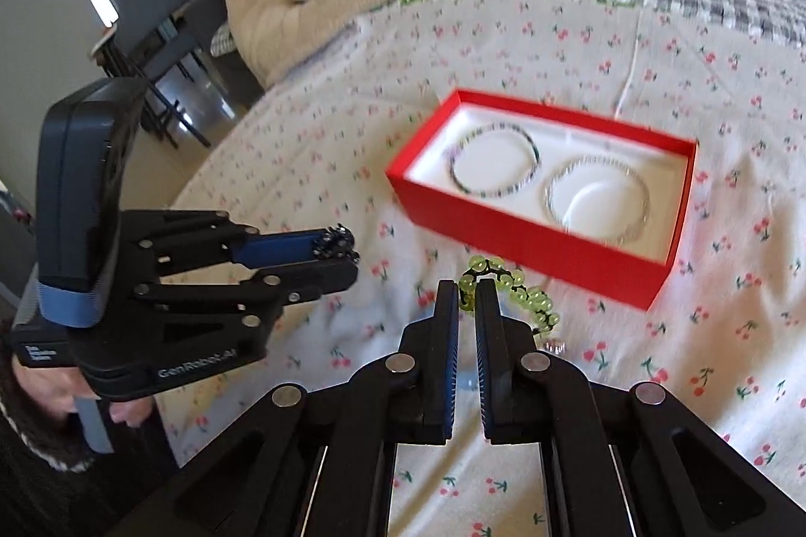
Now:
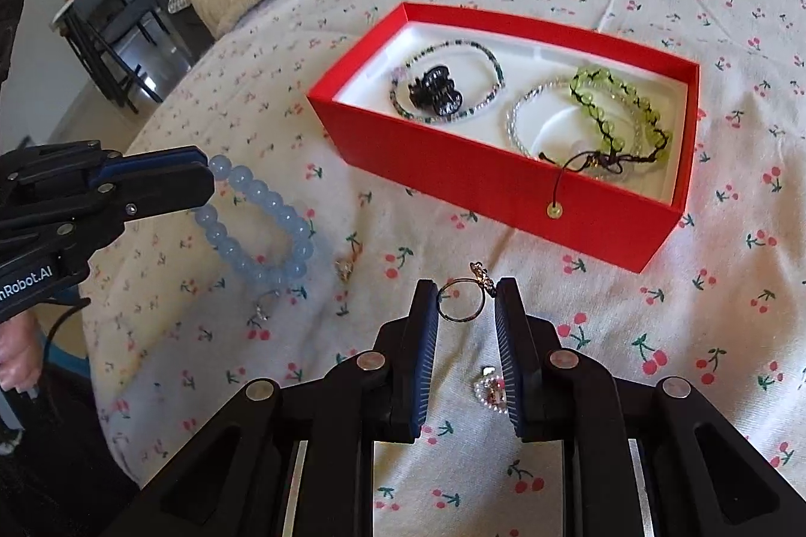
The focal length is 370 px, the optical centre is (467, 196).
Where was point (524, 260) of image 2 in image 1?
[558, 303]
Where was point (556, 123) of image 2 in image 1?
[583, 196]
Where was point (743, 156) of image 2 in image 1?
[738, 211]
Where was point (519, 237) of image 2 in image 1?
[555, 285]
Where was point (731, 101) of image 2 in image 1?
[730, 163]
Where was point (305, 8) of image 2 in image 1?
[358, 71]
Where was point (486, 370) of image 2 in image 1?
hidden
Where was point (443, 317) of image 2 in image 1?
hidden
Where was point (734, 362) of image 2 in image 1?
[720, 379]
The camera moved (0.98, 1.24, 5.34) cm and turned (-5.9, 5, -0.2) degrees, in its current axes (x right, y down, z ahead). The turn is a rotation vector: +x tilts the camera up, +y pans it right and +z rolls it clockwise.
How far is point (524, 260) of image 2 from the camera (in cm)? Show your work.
Same point in image 1: (558, 303)
Lens distortion: small
Corrected for the turn = (558, 303) rotated by (5.9, -5, 0.2) degrees = (522, 262)
Shift in x = 522 − 524 = -2 px, too small to triangulate
Estimated depth ≈ 16.6 cm
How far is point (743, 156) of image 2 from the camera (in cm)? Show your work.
Same point in image 1: (738, 211)
Lens distortion: too large to triangulate
Estimated depth ≈ 17.0 cm
